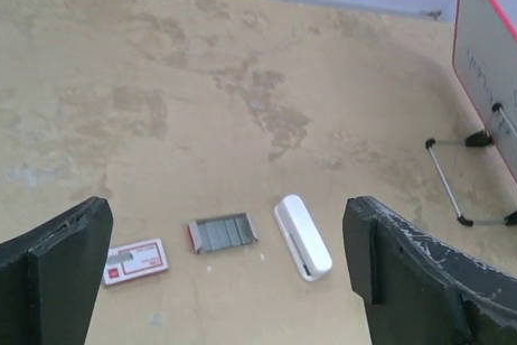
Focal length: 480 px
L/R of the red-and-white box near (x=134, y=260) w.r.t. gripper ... Left
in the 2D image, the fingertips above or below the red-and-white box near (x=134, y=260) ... Above
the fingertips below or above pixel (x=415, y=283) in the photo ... Above
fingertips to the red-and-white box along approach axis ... 16 cm
